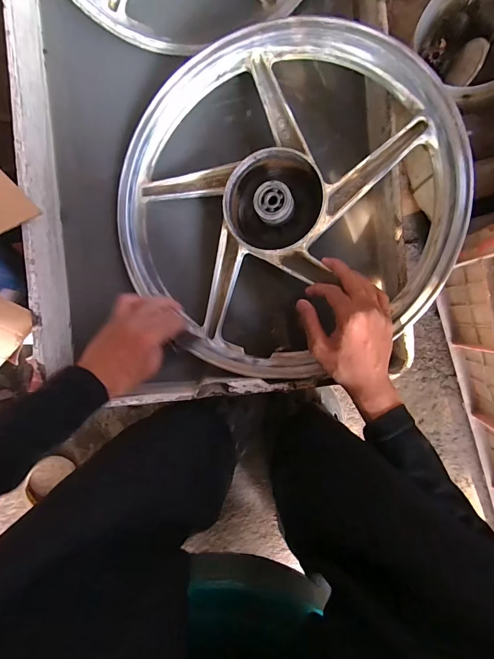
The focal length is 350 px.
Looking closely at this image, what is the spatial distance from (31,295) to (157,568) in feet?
1.15

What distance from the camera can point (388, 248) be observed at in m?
0.47

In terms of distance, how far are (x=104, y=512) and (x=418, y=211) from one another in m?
0.60

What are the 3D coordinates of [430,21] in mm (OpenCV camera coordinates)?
(235, -394, 442)

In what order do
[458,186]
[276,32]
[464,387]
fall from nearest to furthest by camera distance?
[458,186] → [276,32] → [464,387]

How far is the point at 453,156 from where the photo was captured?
1.285 ft

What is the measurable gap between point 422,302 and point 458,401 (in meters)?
0.27

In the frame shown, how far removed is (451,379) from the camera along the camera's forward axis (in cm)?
57.4

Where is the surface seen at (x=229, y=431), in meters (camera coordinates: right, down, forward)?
(-0.025, 0.145, 0.488)

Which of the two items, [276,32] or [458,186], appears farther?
[276,32]

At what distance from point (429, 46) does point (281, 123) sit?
223 millimetres

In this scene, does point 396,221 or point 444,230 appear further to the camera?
point 396,221

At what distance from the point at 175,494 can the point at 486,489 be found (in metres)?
0.50

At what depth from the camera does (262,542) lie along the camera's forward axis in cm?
56.5

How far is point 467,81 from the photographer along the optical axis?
1.393 feet

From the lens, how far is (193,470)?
1.527 feet

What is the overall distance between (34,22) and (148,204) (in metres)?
0.29

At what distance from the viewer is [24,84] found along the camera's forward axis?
1.447ft

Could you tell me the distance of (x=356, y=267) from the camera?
0.51 metres

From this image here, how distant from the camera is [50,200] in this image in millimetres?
473

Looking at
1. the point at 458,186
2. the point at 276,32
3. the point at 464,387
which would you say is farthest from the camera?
the point at 464,387

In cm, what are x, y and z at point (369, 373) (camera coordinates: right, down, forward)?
(13.1, 4.8, 37.2)

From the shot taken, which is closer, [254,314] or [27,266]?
[27,266]
